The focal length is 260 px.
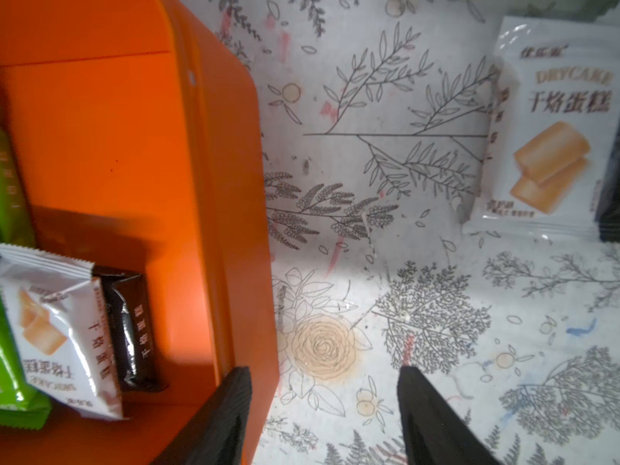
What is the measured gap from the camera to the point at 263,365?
5.00 inches

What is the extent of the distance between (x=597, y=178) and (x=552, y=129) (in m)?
0.027

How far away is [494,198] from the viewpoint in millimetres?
105

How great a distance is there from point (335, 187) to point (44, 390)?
0.167 m

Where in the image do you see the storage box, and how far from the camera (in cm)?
[117, 140], 13.8 cm

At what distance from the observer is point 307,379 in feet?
0.506

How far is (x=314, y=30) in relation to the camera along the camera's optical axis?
117 mm

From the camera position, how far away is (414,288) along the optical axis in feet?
0.438

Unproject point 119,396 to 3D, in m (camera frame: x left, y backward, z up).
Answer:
(0.096, -0.138, -0.078)

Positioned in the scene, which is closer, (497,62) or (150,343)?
(497,62)

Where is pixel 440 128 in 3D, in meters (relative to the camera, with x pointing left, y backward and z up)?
(-0.060, -0.116, 0.045)

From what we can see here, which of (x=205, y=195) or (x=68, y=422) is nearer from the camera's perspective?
(x=205, y=195)

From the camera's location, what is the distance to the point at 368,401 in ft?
0.495

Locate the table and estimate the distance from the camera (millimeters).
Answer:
(479, 301), 130 millimeters

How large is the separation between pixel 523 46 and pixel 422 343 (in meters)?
0.131

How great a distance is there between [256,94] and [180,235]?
3.06 inches

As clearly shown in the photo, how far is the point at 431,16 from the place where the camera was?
0.356 feet

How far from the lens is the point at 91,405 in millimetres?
132

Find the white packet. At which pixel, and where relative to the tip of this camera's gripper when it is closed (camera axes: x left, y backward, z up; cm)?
[551, 136], offset (-9.0, -0.2, 8.6)
